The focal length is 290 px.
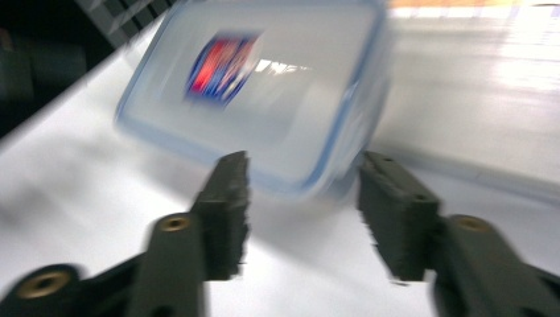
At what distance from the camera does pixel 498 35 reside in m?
0.22

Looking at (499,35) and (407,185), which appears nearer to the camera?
(407,185)

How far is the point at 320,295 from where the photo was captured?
0.17 meters

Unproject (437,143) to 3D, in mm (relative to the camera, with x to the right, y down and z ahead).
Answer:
(102, -10, 185)

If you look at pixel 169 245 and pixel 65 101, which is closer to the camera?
pixel 169 245

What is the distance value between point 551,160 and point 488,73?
78 millimetres

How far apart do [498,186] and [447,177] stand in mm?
27

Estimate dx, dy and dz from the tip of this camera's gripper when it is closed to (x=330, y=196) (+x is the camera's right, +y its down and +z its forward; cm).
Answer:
(2.7, 2.0, 8.9)

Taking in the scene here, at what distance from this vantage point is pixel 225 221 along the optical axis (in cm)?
7.3

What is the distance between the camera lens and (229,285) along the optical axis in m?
0.19

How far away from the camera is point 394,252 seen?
7.8cm

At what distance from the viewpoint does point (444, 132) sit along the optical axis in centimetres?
18.8

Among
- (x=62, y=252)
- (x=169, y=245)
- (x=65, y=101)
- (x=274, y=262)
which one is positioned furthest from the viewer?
(x=65, y=101)

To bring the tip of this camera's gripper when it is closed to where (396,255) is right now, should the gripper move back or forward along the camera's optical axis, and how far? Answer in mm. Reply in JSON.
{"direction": "back", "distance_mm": 36}

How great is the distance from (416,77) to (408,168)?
0.08 m

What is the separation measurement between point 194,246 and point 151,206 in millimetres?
213

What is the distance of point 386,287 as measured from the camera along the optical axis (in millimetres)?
157

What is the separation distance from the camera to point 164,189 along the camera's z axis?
0.850 feet

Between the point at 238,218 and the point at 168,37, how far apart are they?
0.653ft

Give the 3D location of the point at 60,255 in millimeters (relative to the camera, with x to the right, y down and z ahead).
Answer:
(-193, 86, 251)

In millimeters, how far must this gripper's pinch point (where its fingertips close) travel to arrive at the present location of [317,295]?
92

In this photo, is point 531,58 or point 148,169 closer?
point 531,58

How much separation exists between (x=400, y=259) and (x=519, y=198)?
0.14 m

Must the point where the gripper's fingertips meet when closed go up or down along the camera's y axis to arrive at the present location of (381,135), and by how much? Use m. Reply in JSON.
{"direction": "up", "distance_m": 0.023}

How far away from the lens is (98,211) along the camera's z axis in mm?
270

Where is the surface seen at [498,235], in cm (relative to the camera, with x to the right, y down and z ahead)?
(4.9, 1.8, 6.4)

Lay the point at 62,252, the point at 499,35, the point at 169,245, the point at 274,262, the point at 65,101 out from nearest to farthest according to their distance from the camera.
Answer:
the point at 169,245 → the point at 274,262 → the point at 499,35 → the point at 62,252 → the point at 65,101
